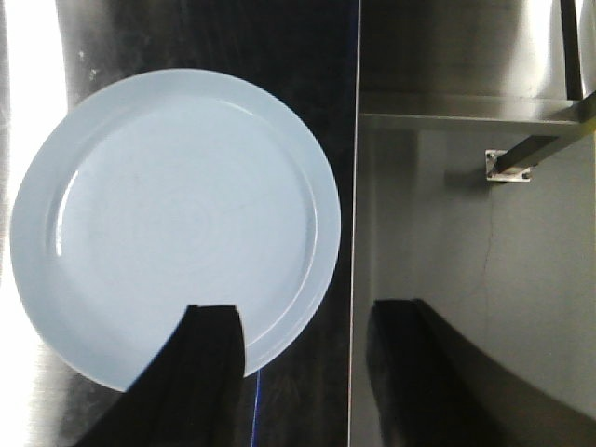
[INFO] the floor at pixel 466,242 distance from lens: 110.2 cm
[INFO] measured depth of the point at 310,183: 26.2 cm
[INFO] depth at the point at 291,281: 25.8 cm
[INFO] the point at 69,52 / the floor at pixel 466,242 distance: 99.0 cm
